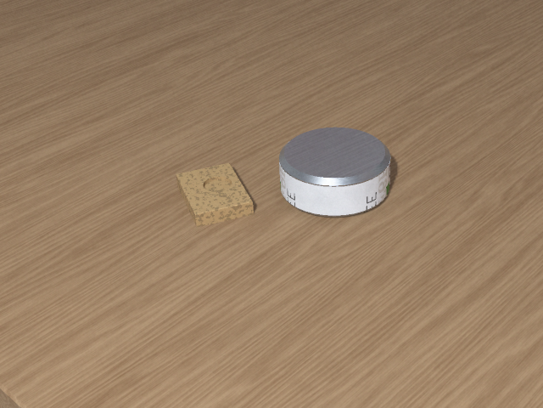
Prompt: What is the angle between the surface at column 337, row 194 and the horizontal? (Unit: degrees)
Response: 90

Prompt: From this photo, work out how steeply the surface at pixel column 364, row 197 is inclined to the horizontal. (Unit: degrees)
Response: 90

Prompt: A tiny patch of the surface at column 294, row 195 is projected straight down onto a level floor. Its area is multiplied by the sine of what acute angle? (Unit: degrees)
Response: 0

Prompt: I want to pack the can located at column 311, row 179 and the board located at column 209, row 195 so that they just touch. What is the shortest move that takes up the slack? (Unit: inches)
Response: 1.1

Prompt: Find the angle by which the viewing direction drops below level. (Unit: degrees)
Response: 33

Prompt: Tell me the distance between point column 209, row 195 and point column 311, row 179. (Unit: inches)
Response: 3.2

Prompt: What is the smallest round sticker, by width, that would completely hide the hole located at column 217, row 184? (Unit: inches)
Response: 0.9

